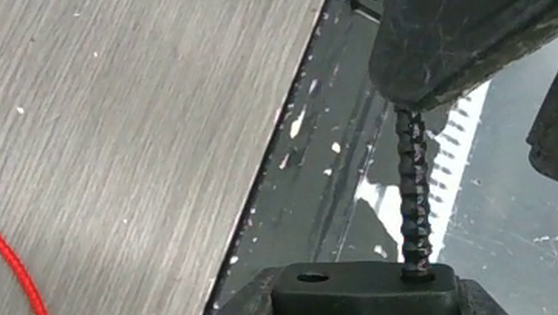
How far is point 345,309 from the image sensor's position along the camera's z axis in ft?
0.37

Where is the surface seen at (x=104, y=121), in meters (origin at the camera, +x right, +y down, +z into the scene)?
(-0.093, -0.019, 0.383)

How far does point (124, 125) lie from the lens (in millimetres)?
386

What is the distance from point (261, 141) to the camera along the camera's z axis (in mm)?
408

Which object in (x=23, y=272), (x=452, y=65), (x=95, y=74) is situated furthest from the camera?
(x=95, y=74)

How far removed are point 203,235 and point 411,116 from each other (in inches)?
11.24

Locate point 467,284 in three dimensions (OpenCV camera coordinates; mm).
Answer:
(37, 25, 125)

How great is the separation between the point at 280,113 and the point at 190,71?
5.8 cm

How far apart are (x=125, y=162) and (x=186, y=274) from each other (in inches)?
2.75

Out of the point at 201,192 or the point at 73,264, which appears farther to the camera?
the point at 201,192

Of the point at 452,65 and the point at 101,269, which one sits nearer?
the point at 452,65

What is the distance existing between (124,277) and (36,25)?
5.61 inches

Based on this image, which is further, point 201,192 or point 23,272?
point 201,192

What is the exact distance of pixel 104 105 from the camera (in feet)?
1.26

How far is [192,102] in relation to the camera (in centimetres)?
40.0

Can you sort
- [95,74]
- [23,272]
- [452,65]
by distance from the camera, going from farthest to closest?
[95,74], [23,272], [452,65]

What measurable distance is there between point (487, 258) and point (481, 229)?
21mm

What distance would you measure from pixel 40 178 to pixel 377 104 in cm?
20.4

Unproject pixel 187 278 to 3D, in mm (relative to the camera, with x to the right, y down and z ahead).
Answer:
(-50, 69, 383)

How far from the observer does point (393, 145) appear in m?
0.43

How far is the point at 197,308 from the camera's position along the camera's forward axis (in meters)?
0.38

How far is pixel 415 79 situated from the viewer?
0.10 m

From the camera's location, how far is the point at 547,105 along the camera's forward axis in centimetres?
13.3
